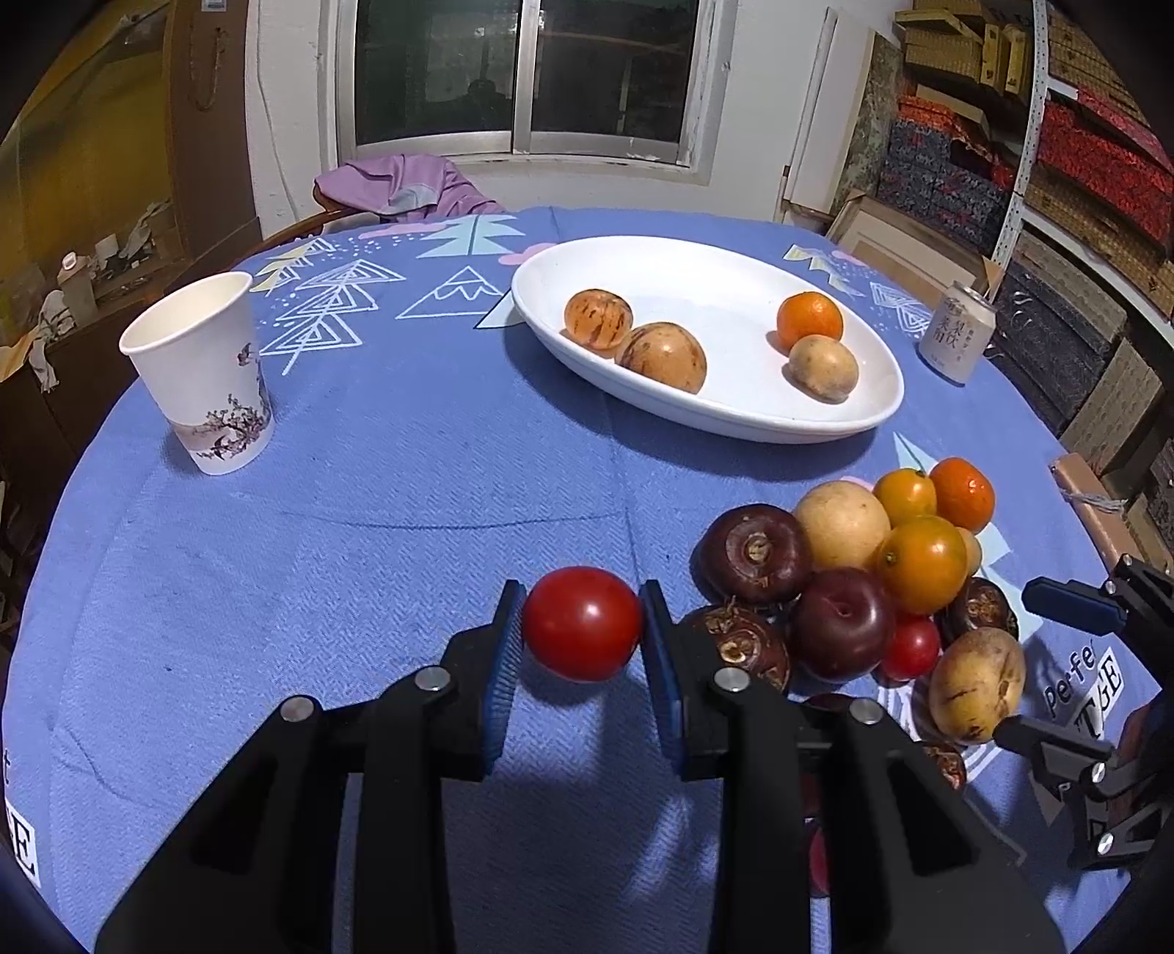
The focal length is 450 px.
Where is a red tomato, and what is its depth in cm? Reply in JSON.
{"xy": [582, 622], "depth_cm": 10.3}
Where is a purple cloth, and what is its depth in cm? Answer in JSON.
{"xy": [400, 184], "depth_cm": 78.3}
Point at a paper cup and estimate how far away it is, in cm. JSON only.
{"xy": [202, 371], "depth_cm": 13.7}
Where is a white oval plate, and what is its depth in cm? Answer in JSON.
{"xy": [734, 419], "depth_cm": 17.4}
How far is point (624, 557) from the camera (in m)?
0.167
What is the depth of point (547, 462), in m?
0.197
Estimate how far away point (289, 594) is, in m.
0.139
